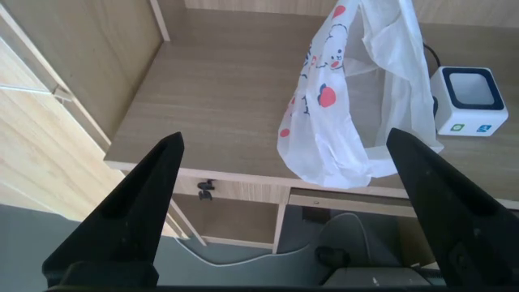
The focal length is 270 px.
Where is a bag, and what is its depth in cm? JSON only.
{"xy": [361, 96], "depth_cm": 53.5}
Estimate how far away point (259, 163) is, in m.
0.45
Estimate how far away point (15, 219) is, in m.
1.20
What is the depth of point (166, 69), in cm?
58.4
